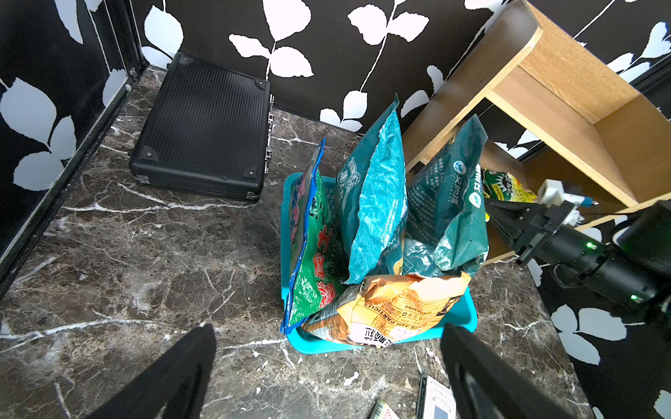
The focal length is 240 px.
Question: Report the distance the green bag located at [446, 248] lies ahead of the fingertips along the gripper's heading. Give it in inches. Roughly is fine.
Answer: Approximately 6 inches.

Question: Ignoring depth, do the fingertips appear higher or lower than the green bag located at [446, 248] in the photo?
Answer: The fingertips are lower in the photo.

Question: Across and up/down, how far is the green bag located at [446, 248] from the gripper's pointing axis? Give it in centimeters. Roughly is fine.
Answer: Move the gripper 12 centimeters right and 7 centimeters down.

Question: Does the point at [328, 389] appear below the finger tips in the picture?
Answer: Yes.

